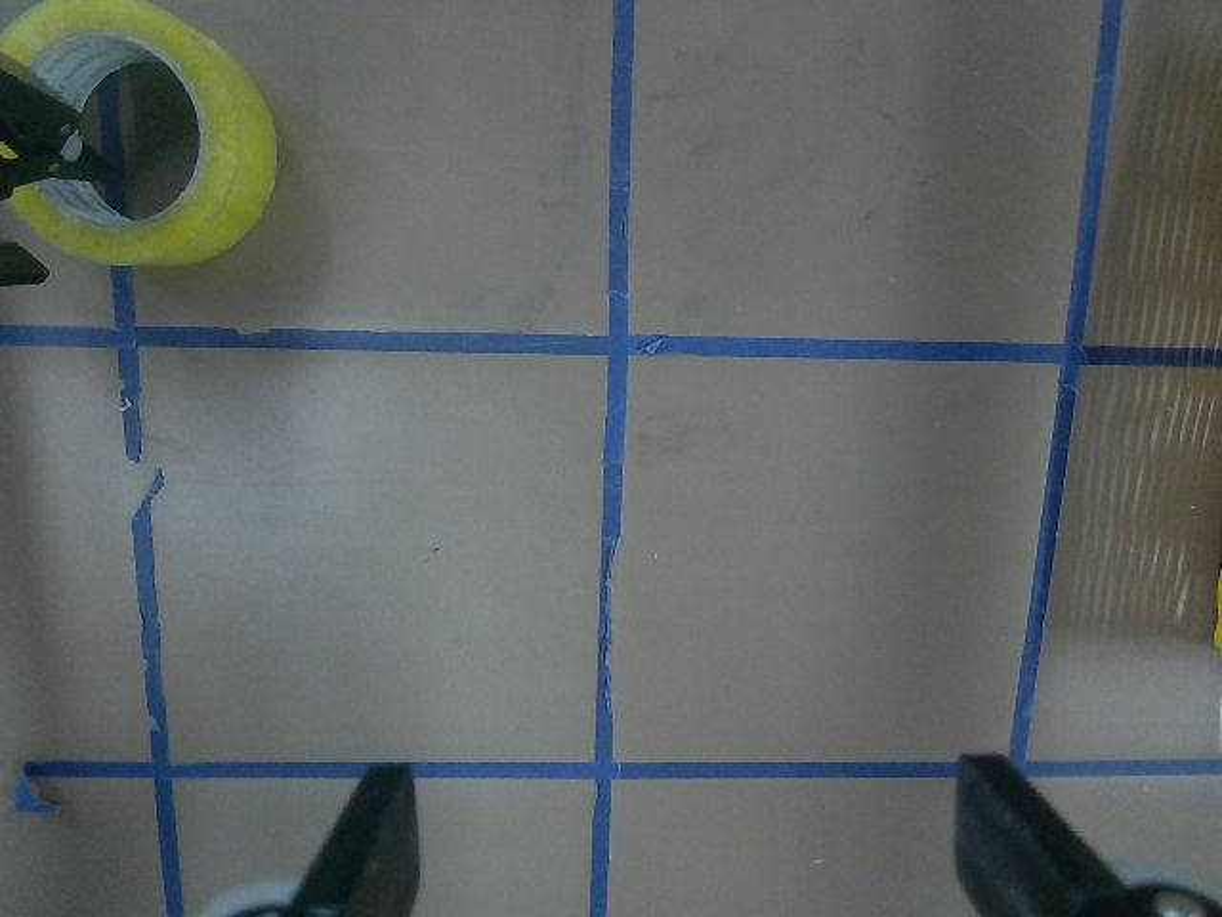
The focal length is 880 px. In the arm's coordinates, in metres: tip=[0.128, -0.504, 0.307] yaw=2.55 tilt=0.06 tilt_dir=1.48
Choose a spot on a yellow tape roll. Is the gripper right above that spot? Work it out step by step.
Yellow tape roll: at (73, 42)
Where the gripper would land: (622, 482)
Gap right in the picture ≈ -0.234 m
Gap up in the picture ≈ 0.204 m
Picture right, in the arm's axes = (cos(yaw), sin(yaw)) = (cos(2.55), sin(2.55)) = (-0.830, 0.558)
Picture up, in the arm's axes = (-sin(yaw), cos(yaw)) = (-0.558, -0.830)
Move = gap right * picture right + gap up * picture up = -0.234 * (-0.830, 0.558) + 0.204 * (-0.558, -0.830) = (0.080, -0.300) m
Target = tip + move = (0.128, -0.504) + (0.080, -0.300) = (0.208, -0.804) m
Distance to move = sqrt(0.080^2 + (-0.300)^2) = 0.310 m
Lined up (within 0.02 m)? 0.310 >= 0.02, so no
